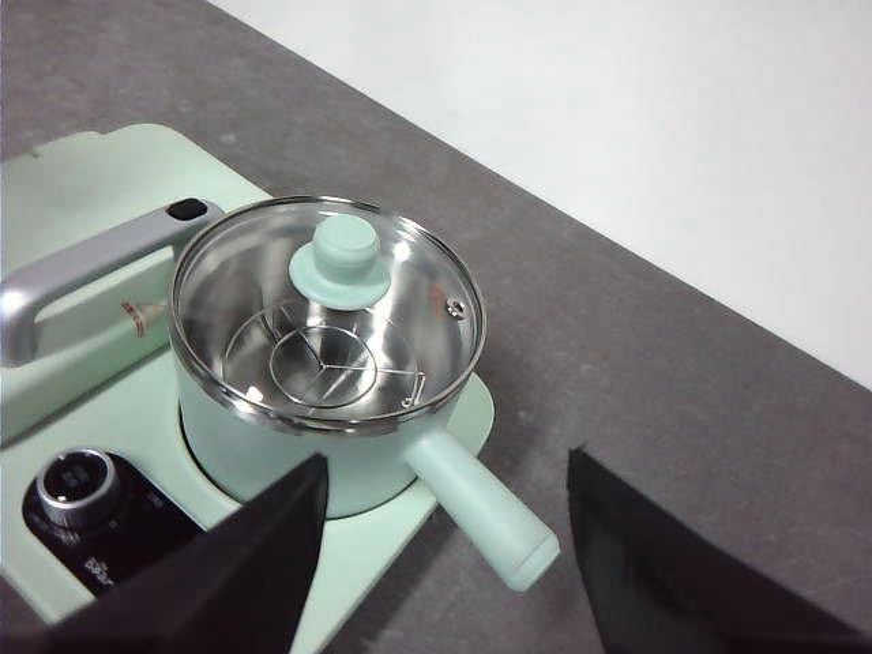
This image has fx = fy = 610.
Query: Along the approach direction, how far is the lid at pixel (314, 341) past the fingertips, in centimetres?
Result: About 23.9 centimetres.
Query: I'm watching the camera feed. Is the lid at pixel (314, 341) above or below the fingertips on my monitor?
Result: Above.
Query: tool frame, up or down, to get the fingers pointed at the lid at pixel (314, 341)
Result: Down.
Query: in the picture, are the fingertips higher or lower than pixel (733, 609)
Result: Higher.
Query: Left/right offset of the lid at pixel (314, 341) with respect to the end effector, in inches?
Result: Left 3.2 inches.
